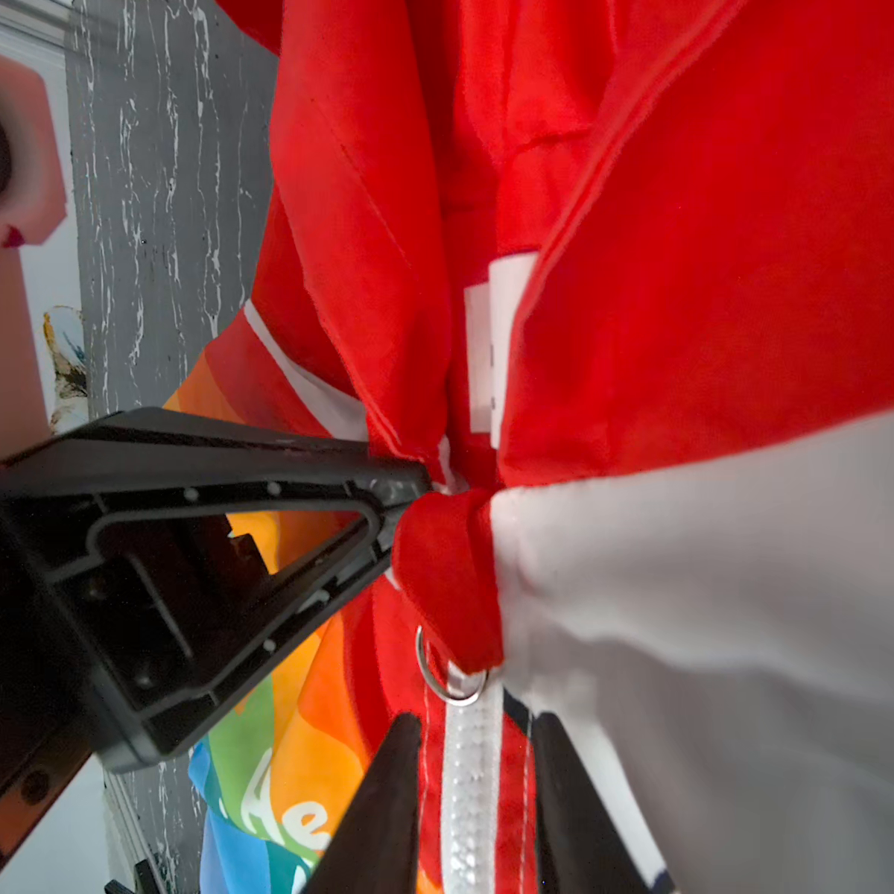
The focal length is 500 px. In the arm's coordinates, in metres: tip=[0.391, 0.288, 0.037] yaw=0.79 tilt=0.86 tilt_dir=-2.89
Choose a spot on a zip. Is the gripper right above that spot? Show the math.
Zip: pixel (468, 790)
Going straight down, the gripper lands at: (486, 735)
Offset right in the picture ≈ -0.004 m
Offset up in the picture ≈ -0.011 m
Picture right, in the arm's axes = (cos(yaw), sin(yaw)) = (cos(0.79), sin(0.79)) = (0.704, 0.710)
Picture up, in the arm's axes = (-sin(yaw), cos(yaw)) = (-0.710, 0.704)
Move = offset right * picture right + offset up * picture up = -0.004 * (0.704, 0.710) + (-0.011) * (-0.710, 0.704) = (0.005, -0.011) m
Goal = tip + move = (0.391, 0.288) + (0.005, -0.011) = (0.396, 0.277) m
Length of the move = sqrt(0.005^2 + (-0.011)^2) = 0.012 m
Lined up (within 0.02 m)? 0.012 < 0.02, so yes
